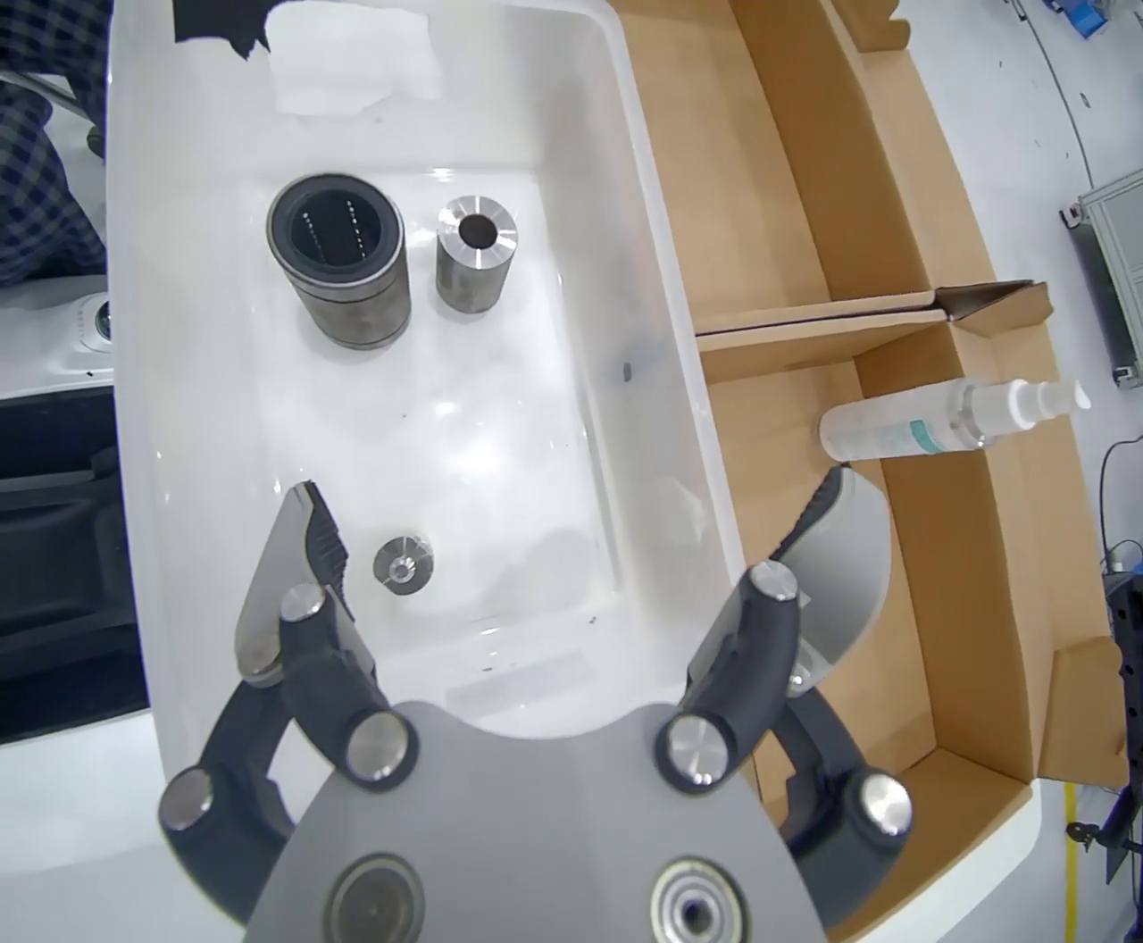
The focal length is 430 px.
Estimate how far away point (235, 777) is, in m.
0.069
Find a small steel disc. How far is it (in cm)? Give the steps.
Pixel: (404, 563)
Opposite edges: (384, 585), (426, 543)
Size in pixels = √((426 - 384)² + (585 - 543)²) = 59 px
True size ≈ 2.9 cm
Depth = focal length · true size / size in pixels = 430 · 2.9 / 59 = 21.1 cm
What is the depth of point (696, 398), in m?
0.168
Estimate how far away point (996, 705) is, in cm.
25.9
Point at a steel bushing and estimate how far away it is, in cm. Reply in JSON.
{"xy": [475, 241], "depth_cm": 21.1}
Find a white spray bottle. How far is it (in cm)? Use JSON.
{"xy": [919, 426], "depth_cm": 22.8}
